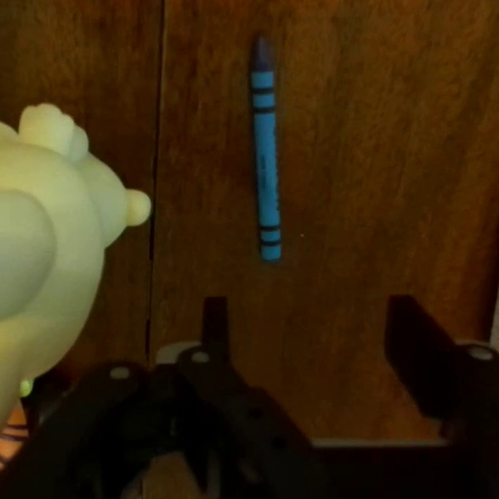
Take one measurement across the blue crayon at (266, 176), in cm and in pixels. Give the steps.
Real size ≈ 8.6 cm
Edge pixels: (260, 37), (270, 261)
Size in the image = √((270 − 260)² + (261 − 37)²) = 224 px
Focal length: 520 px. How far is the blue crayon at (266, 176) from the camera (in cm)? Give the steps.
Depth = focal length × real size ÷ size in the image = 520 × 8.6 ÷ 224 = 20.0 cm
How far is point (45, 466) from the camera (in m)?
0.088
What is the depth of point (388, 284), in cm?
23.1
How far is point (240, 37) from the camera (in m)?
0.182
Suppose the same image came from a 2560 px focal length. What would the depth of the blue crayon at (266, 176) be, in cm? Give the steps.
Depth = focal length × real size ÷ size in the image = 2560 × 8.6 ÷ 224 = 98.3 cm
